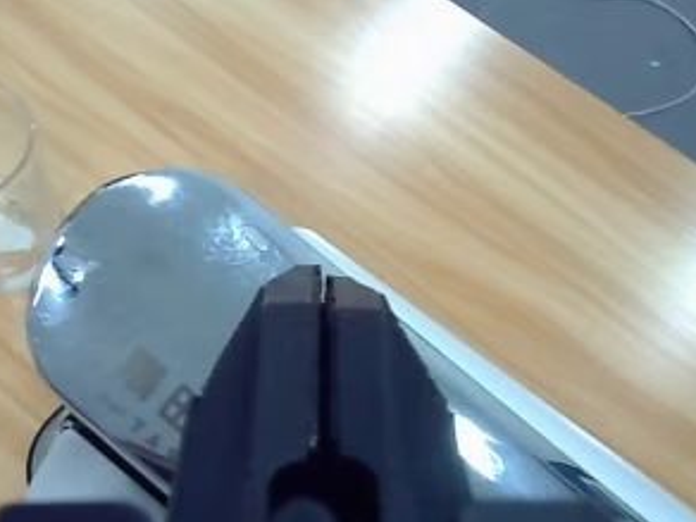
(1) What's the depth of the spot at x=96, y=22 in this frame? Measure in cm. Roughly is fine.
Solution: 45 cm
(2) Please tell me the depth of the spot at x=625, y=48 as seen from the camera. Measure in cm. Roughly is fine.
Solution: 162 cm
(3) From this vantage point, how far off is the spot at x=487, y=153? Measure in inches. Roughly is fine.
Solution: 18 in
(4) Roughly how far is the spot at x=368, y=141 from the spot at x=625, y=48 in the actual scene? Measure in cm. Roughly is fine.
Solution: 137 cm
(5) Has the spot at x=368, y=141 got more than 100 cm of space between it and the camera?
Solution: no
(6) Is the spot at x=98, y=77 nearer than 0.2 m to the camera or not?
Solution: no
